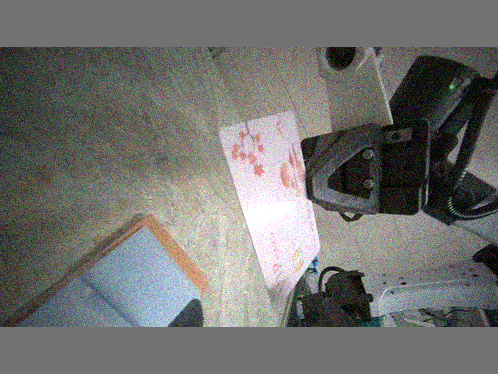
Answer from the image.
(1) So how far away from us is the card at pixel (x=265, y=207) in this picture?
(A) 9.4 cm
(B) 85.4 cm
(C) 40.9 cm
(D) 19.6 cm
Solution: (A)
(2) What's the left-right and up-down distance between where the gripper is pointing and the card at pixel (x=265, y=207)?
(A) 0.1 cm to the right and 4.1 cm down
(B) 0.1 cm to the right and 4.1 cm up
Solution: (B)
